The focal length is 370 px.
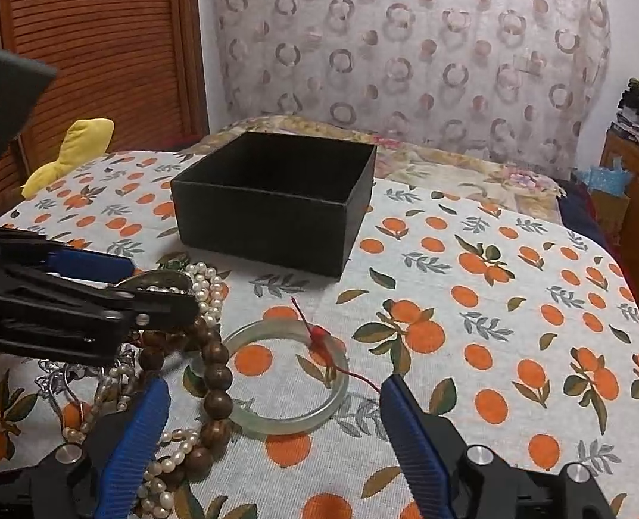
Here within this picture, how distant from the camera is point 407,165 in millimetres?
1225

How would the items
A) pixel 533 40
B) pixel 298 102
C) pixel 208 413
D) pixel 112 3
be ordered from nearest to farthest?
pixel 208 413 → pixel 112 3 → pixel 533 40 → pixel 298 102

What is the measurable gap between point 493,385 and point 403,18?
208.2cm

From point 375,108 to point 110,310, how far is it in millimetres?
2152

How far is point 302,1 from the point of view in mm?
1751

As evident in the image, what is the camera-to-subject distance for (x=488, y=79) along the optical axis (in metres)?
1.709

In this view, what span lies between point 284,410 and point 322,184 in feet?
0.752

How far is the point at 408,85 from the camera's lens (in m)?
1.888

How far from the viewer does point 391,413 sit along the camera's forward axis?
0.337 feet

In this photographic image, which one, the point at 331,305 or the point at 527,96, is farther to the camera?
the point at 527,96

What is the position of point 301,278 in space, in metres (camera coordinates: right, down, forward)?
(-0.013, 0.013, 0.252)

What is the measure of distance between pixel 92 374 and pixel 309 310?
13.8 centimetres

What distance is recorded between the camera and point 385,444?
0.511ft

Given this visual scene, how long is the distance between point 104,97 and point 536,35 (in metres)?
2.052

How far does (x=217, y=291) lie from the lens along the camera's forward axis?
0.758 feet

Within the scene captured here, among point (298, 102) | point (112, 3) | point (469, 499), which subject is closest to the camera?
point (469, 499)

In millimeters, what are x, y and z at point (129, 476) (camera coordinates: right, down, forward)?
(-45, 53, 69)

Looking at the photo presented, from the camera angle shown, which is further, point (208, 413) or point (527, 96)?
point (527, 96)

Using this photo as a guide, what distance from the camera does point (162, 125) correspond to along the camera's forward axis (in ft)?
3.931

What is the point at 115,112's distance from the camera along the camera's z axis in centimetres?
95.7

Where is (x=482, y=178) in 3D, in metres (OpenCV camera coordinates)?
(0.582, -0.294, 1.197)

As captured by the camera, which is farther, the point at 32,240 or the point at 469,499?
the point at 32,240
